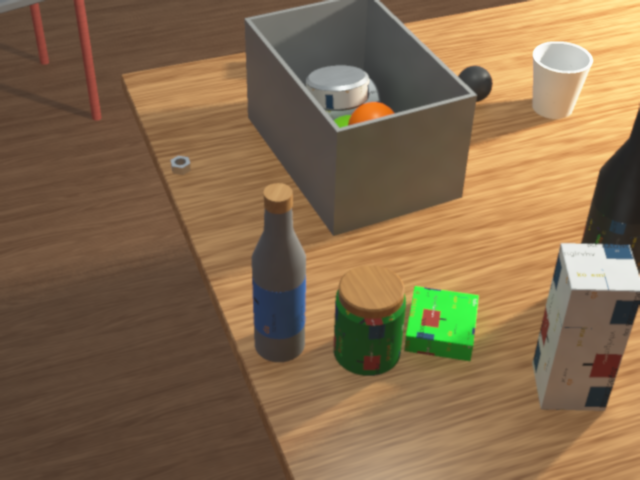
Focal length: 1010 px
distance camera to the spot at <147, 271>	8.5 ft
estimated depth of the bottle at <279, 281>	3.6 ft
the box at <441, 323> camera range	3.9 ft
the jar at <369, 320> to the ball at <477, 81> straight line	1.9 ft
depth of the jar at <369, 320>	3.6 ft
